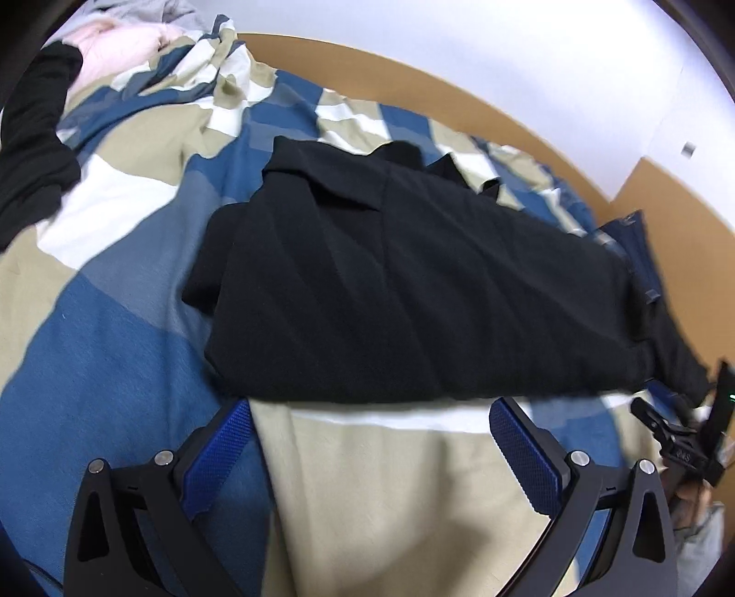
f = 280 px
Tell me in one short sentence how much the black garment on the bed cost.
I can't tell the garment's price from this photo.

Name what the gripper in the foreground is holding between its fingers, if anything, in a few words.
Nothing; its fingers are open.

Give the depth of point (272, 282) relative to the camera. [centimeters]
11.6 cm.

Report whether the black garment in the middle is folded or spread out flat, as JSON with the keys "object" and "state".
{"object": "black garment", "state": "folded"}

